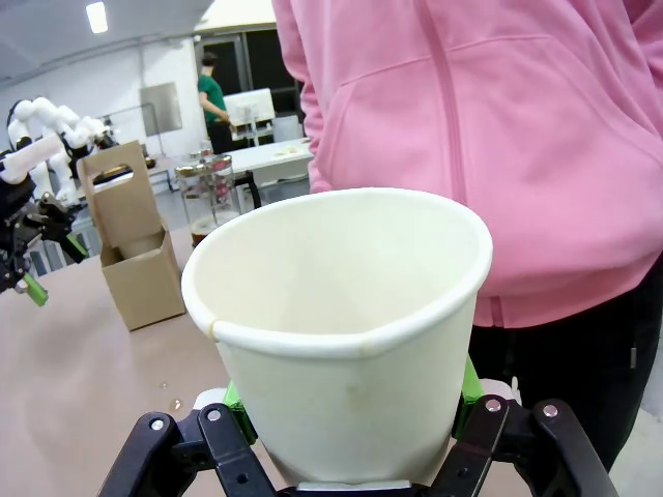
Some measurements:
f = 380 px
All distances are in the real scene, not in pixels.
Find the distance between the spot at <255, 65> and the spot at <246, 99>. 168.7 centimeters
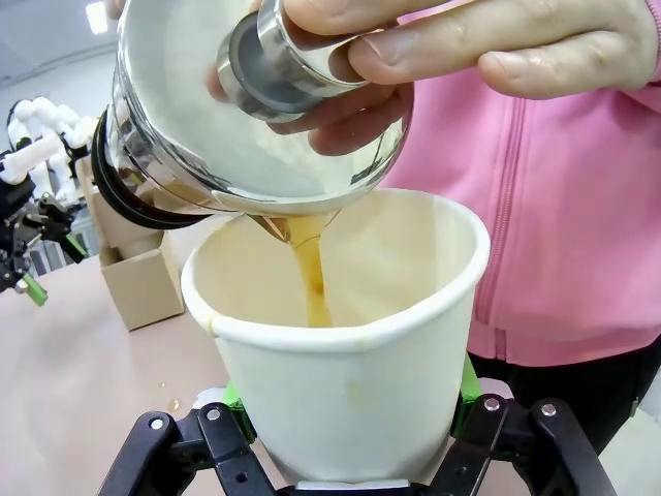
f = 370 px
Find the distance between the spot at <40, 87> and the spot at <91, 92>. 94.7 centimeters
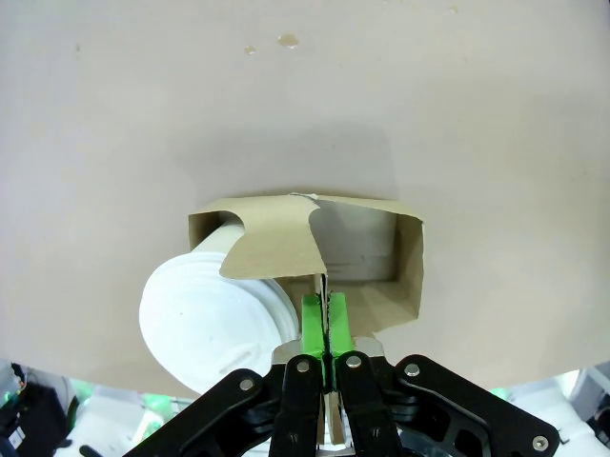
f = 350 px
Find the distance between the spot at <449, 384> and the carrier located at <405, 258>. 24.1 centimeters
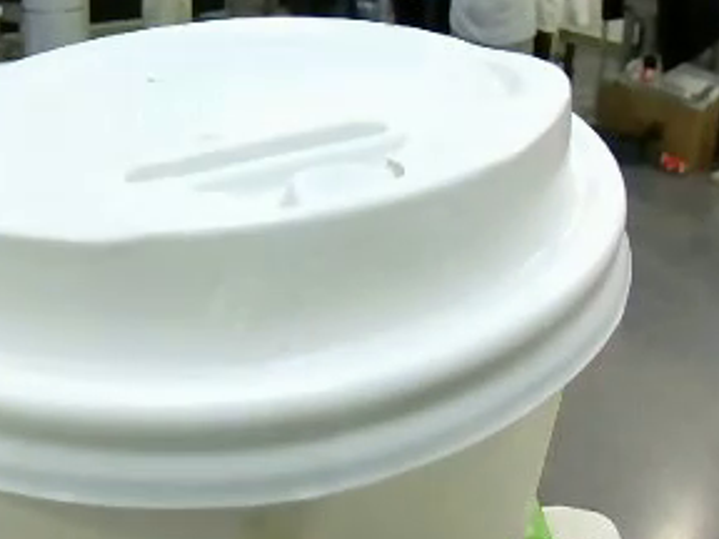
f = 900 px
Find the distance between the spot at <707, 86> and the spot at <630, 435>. 270.6 centimeters
